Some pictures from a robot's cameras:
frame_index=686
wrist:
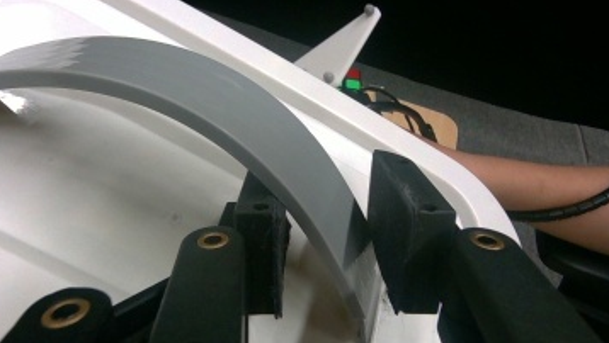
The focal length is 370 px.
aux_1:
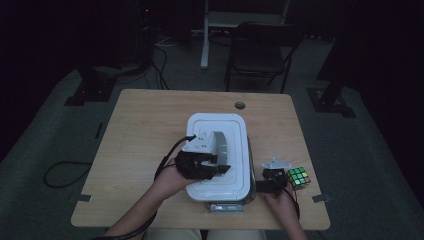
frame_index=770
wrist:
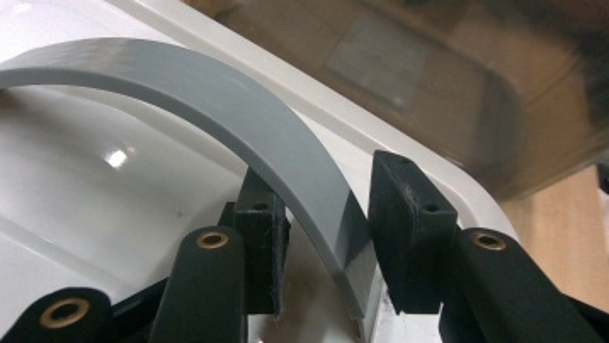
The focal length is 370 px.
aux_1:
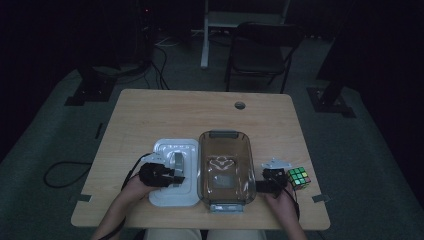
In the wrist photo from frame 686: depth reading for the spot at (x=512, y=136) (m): 1.44
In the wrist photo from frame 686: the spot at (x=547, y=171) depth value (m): 0.33
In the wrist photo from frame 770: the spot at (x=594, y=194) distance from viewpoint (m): 0.21
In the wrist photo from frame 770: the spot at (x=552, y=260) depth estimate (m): 0.17
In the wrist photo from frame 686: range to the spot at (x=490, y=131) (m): 1.44
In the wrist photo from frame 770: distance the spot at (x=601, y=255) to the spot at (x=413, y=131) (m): 0.11
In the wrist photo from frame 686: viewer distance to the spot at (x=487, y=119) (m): 1.48
